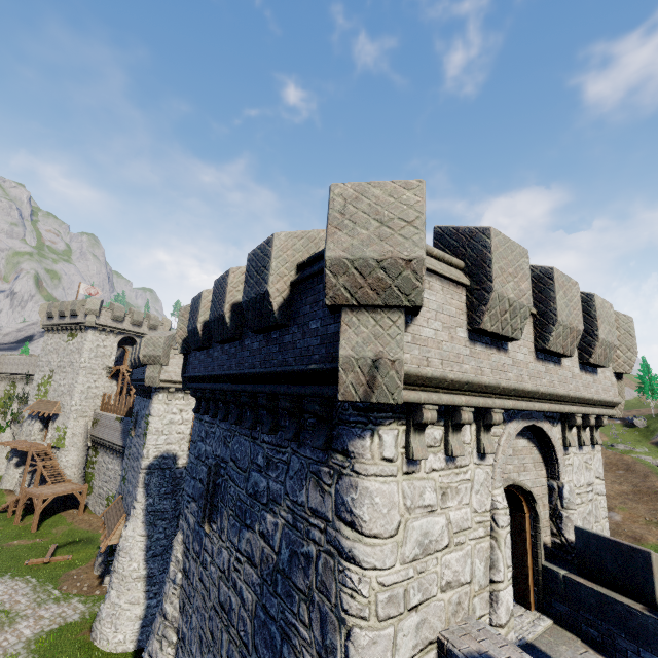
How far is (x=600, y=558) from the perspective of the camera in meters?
6.80

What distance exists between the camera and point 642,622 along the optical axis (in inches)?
233

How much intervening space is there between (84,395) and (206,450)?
37.5 m

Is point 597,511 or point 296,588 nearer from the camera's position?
point 296,588

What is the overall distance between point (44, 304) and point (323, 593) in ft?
177

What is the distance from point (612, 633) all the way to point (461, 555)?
3.73 meters

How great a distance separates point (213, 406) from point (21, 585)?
26135 millimetres

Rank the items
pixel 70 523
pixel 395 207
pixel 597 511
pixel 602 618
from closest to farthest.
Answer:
1. pixel 395 207
2. pixel 602 618
3. pixel 597 511
4. pixel 70 523

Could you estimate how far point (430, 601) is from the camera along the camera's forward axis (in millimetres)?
5070

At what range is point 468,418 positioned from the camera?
564 centimetres

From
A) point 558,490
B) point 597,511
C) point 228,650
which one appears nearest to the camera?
point 228,650

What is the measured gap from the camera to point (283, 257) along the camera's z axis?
643cm

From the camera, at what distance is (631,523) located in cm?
2941

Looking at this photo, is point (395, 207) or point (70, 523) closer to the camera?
point (395, 207)

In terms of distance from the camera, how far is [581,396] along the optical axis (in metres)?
8.24

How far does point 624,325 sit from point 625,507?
33944 mm

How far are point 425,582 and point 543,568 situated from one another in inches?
175

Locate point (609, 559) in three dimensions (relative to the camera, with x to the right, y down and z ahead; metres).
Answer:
(5.68, 4.68, 6.68)

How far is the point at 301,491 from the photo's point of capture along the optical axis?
233 inches

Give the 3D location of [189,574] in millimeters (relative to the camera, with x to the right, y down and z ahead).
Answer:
(-4188, 7372, 9891)

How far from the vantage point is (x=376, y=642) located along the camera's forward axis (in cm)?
445

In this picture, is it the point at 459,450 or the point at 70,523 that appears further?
the point at 70,523

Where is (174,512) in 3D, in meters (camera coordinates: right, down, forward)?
(-9.67, 11.47, 20.56)
